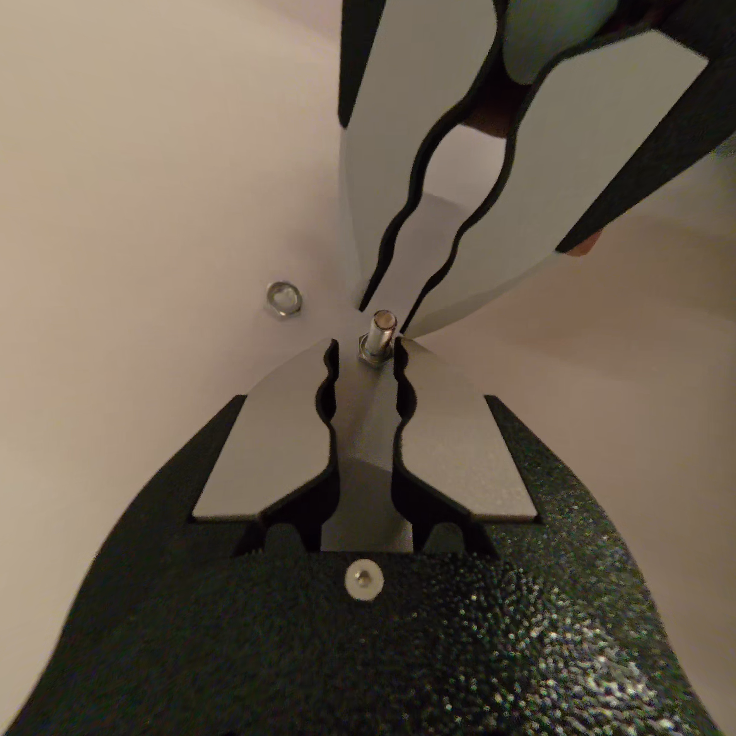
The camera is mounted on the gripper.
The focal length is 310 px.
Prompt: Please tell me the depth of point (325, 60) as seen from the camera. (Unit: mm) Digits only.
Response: 193

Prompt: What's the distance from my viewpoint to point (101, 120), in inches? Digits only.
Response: 6.6

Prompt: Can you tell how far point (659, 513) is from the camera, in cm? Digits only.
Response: 14.5

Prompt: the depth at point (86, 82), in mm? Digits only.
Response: 172

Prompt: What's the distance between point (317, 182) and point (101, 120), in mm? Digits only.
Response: 120

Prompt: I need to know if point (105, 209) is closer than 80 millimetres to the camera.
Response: no

